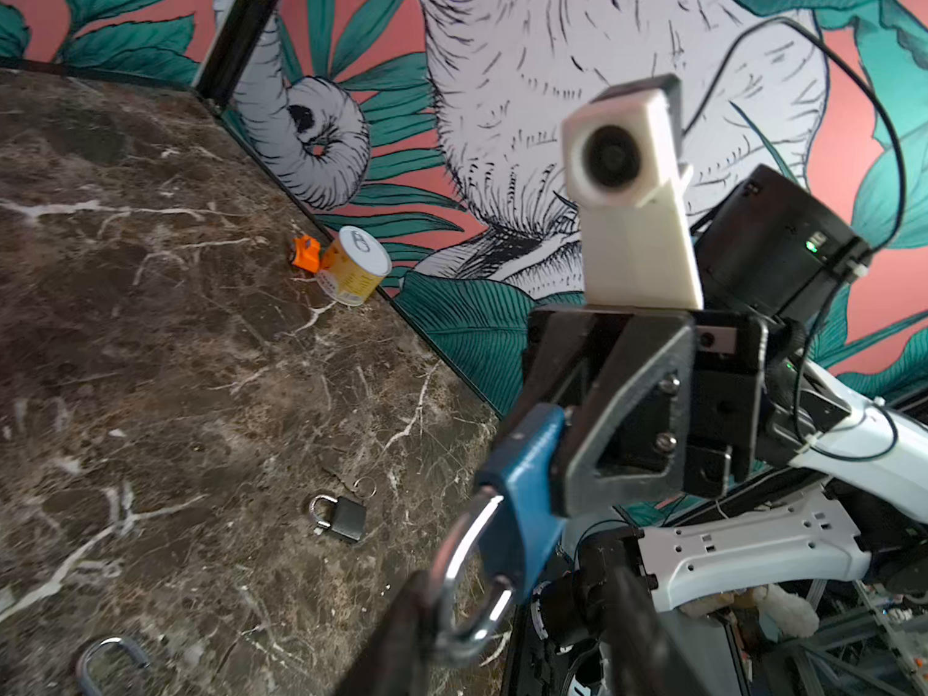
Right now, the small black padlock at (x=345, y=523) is 32.4 cm from the gripper tips.
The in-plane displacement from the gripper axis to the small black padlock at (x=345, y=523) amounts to 14.7 cm left and 20.2 cm down.
